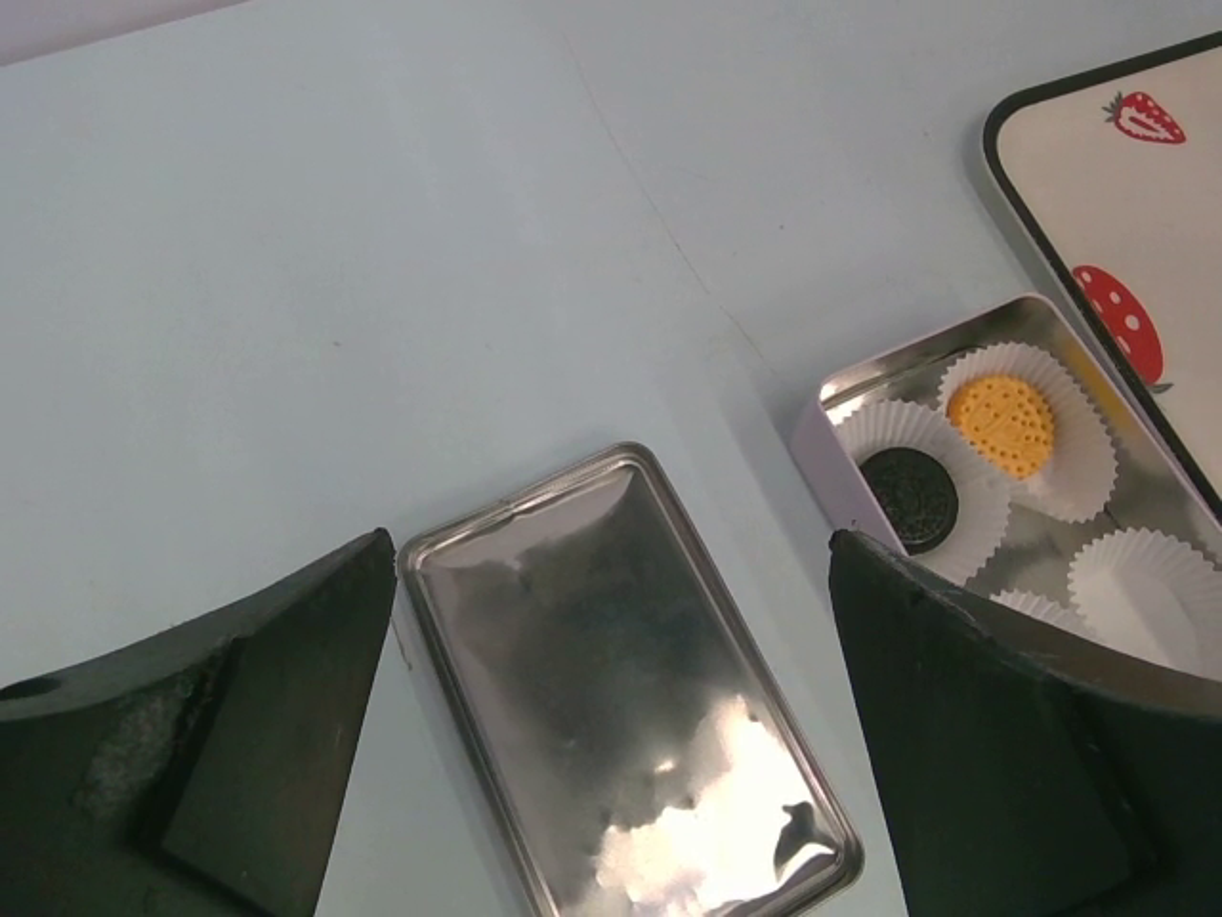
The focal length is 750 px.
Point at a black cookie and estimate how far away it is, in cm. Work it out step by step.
Pixel: (909, 482)
Endpoints: (890, 449), (943, 539)
Span in the image = √((943 - 890)² + (539 - 449)²) = 104 px
Actual span ≈ 4.4 cm
Distance from the camera = focal length × actual span / span in the image = 750 × 4.4 / 104 = 31.7 cm
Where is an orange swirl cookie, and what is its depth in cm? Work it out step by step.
Pixel: (999, 411)
Endpoints: (970, 383), (1047, 460)
Span in the image = √((1047 - 970)² + (460 - 383)²) = 109 px
Actual span ≈ 4.7 cm
Distance from the camera = focal length × actual span / span in the image = 750 × 4.7 / 109 = 32.3 cm
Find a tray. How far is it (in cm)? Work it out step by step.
Pixel: (652, 774)
Endpoints: (485, 782), (757, 655)
Span in the image = √((757 - 485)² + (782 - 655)²) = 300 px
Actual span ≈ 11.8 cm
Distance from the camera = focal length × actual span / span in the image = 750 × 11.8 / 300 = 29.5 cm
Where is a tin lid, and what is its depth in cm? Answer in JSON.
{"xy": [1104, 157], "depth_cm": 39.2}
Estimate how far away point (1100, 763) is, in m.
0.07
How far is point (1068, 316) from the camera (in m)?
0.36
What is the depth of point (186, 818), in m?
0.08
